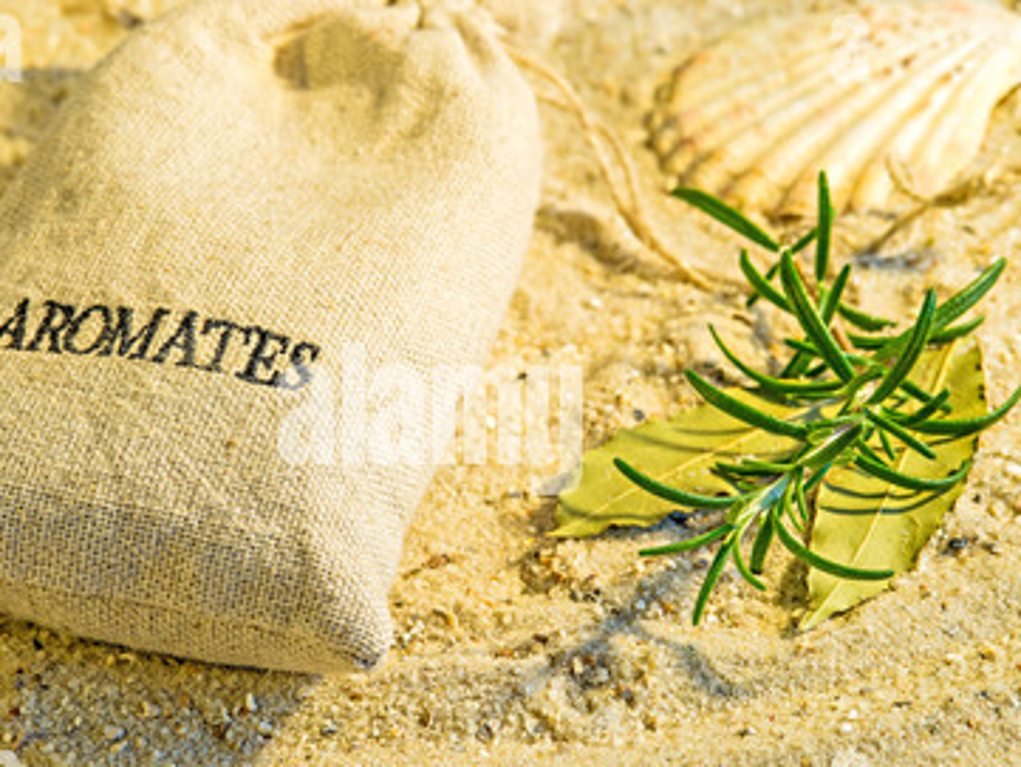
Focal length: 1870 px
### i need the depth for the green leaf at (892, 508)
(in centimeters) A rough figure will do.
Approximately 31 centimeters.

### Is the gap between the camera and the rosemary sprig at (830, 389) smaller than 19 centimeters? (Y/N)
N.

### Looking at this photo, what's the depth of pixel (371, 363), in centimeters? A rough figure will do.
Approximately 30 centimeters.

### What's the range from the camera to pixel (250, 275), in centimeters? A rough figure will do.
Approximately 31 centimeters.

